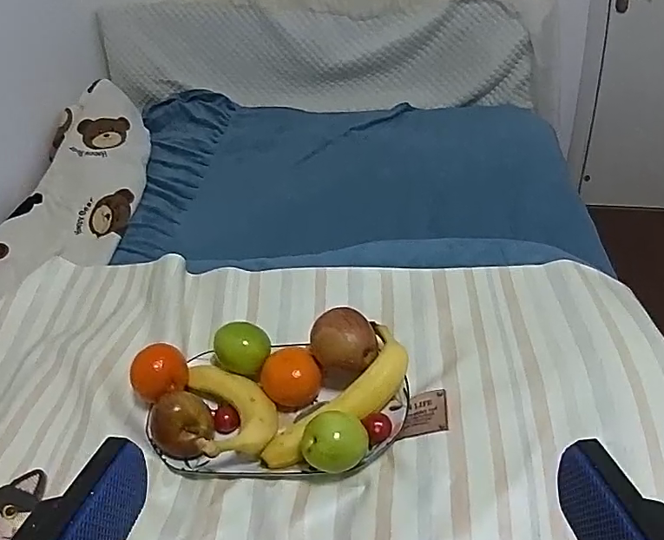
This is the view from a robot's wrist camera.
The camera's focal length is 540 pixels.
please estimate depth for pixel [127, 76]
1.70 metres.
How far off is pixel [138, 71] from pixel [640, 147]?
1.86 metres.
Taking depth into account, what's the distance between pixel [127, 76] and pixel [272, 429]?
1.62 metres.
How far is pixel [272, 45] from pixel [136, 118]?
0.49 metres.
